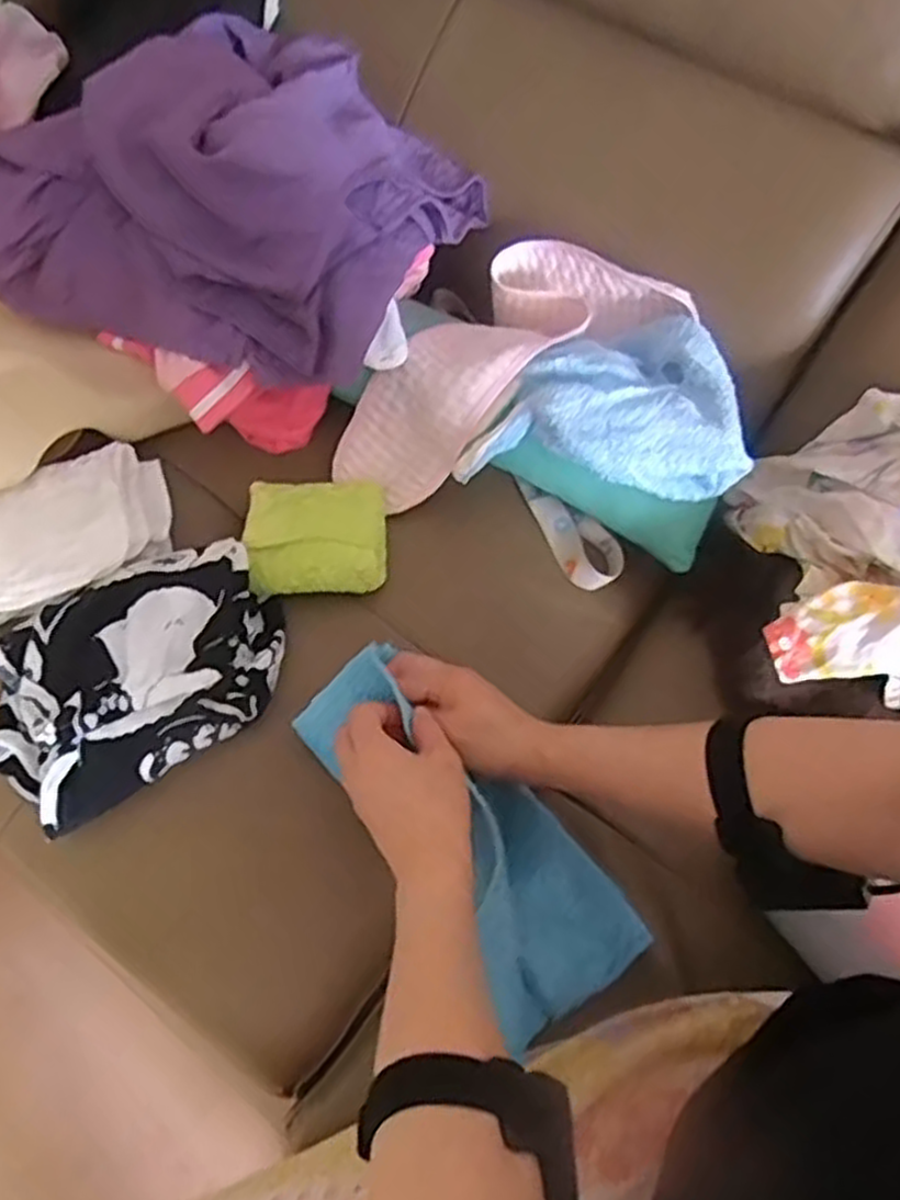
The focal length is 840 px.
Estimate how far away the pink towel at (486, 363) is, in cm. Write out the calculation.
Edges: (332, 478), (636, 273)
Physical size ~ 28.5 cm
Size in the image = sqrt((636 - 332)**2 + (478 - 273)**2) = 367 px
Distance from the camera = focal length * physical size / size in the image = 840 * 28.5 / 367 = 65.2 cm
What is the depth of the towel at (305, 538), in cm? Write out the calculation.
Edges: (241, 538), (387, 538)
Physical size ~ 10.6 cm
Size in the image = 387 - 241 = 146 px
Distance from the camera = focal length * physical size / size in the image = 840 * 10.6 / 146 = 61.0 cm
